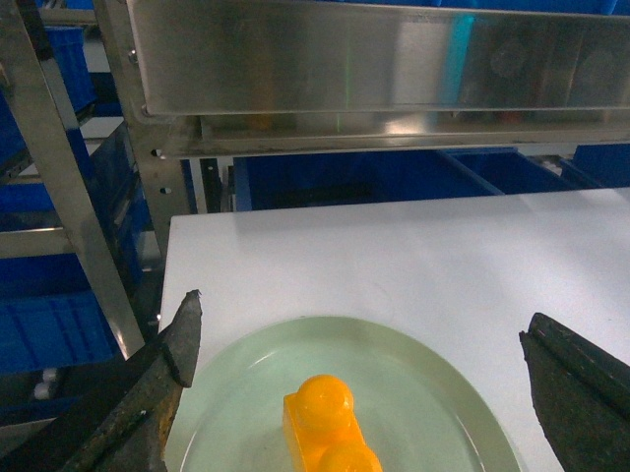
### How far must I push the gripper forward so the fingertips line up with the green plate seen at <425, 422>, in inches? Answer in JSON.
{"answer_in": 2.7}

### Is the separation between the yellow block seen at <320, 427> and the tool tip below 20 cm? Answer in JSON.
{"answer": true}

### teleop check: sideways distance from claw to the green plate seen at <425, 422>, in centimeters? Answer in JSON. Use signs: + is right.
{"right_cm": 5.2}

